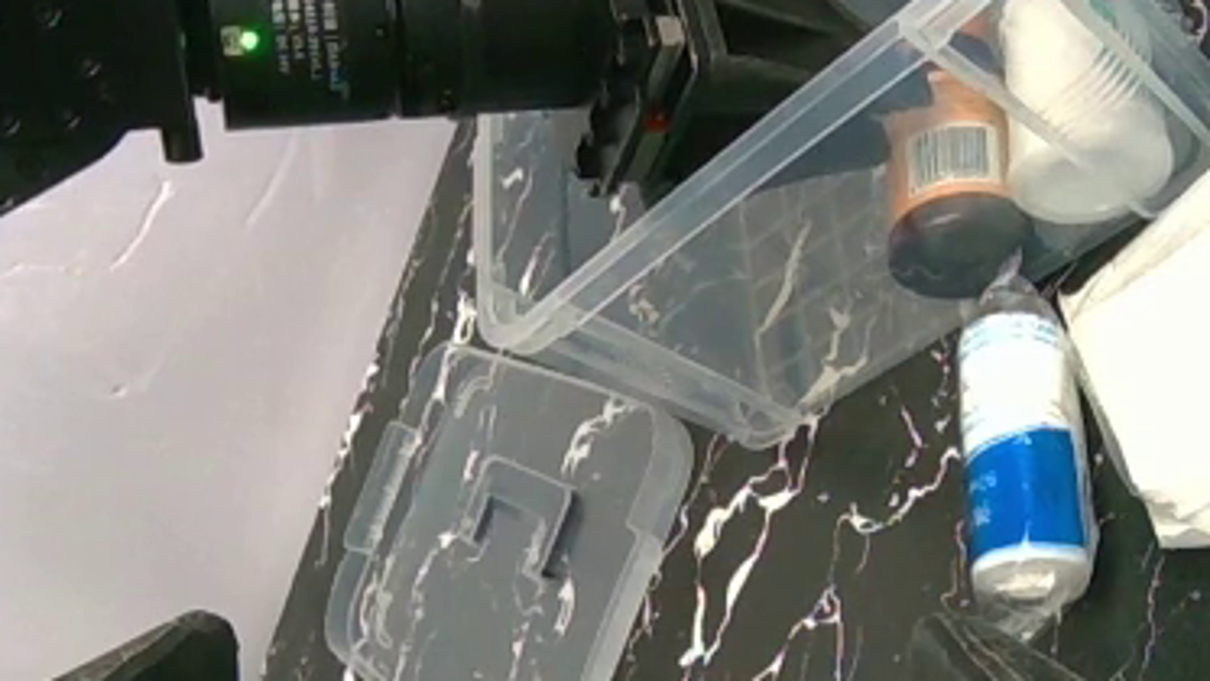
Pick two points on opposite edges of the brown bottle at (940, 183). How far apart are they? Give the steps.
Physical size ~ 3.2 cm
Edges: (889, 186), (1003, 181)
Size in pixels = sqrt((1003 - 889)**2 + (186 - 181)**2) = 114 px
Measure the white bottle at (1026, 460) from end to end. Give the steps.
Physical size ~ 10.4 cm
Edges: (1017, 279), (1036, 629)
Size in pixels = sqrt((1036 - 1017)**2 + (629 - 279)**2) = 351 px
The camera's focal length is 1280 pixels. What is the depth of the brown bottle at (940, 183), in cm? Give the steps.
Depth = focal length * physical size / size in pixels = 1280 * 3.2 / 114 = 35.9 cm
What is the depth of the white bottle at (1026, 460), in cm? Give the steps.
Depth = focal length * physical size / size in pixels = 1280 * 10.4 / 351 = 37.9 cm
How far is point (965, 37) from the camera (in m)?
0.313
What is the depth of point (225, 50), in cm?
32.7
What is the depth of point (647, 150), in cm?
37.0
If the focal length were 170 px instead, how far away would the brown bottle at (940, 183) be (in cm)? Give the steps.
Depth = focal length * physical size / size in pixels = 170 * 3.2 / 114 = 4.8 cm
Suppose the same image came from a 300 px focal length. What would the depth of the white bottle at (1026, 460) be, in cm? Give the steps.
Depth = focal length * physical size / size in pixels = 300 * 10.4 / 351 = 8.9 cm
